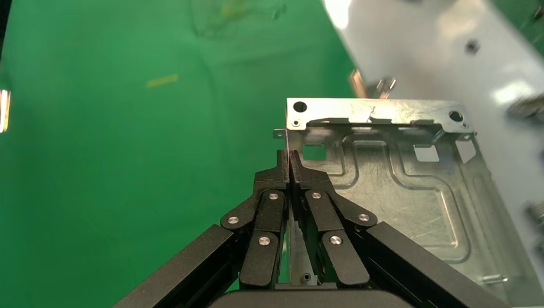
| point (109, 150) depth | 0.40 m |
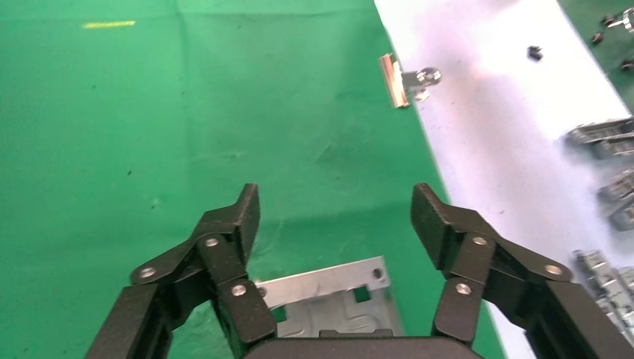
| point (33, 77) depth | 0.28 m |
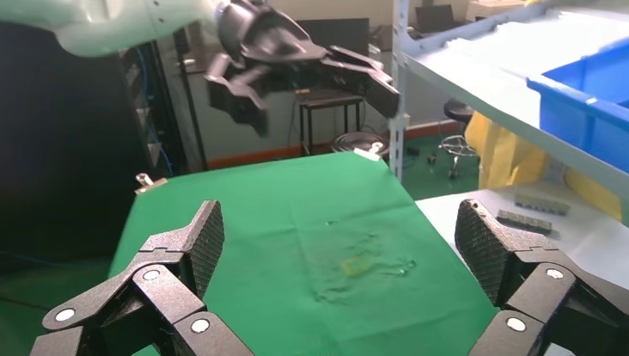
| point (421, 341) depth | 0.50 m |
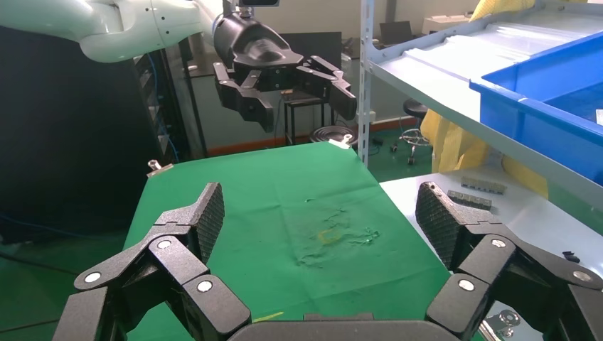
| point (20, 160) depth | 1.62 m |
